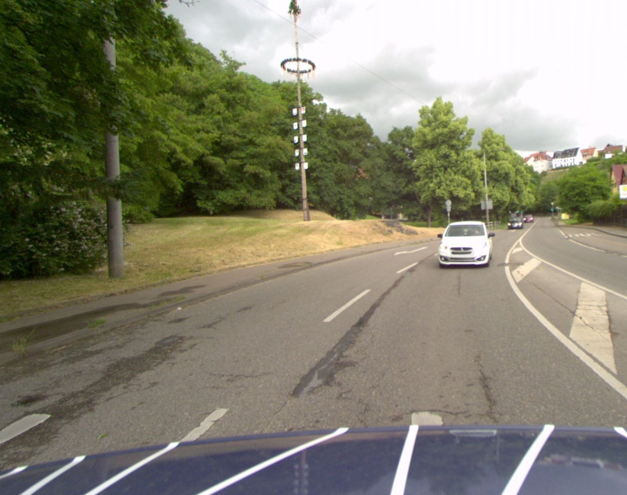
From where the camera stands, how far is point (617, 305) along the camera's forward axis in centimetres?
623

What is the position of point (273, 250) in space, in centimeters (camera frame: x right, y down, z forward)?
(-152, 11, 1925)

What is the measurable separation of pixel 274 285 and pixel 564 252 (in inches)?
502

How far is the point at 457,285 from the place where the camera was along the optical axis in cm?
967

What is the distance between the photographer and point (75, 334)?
7453mm

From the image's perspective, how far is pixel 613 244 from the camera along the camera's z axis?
17.6 meters

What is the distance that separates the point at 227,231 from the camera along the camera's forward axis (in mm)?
25252

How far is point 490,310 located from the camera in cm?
678

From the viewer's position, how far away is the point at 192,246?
1888 cm

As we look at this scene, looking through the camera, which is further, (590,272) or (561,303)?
(590,272)

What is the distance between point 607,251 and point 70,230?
63.0 ft

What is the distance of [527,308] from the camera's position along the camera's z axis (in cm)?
665

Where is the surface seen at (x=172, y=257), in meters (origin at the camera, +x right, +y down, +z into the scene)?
(-4.66, 0.30, 15.95)

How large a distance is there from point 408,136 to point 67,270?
196ft

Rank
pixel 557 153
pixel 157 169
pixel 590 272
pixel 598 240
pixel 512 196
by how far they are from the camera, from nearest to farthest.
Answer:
pixel 590 272 → pixel 598 240 → pixel 157 169 → pixel 557 153 → pixel 512 196

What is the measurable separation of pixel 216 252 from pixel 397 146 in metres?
48.5

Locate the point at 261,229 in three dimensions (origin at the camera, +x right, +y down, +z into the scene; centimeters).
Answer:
(-296, -121, 2748)

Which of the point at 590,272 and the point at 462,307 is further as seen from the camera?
the point at 590,272

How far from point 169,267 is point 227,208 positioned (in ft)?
90.4

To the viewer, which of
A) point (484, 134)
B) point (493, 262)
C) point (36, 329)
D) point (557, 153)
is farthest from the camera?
point (484, 134)

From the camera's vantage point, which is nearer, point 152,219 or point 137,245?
point 137,245

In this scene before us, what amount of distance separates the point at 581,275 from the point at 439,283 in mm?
4084

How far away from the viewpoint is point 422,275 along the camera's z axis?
1179 cm
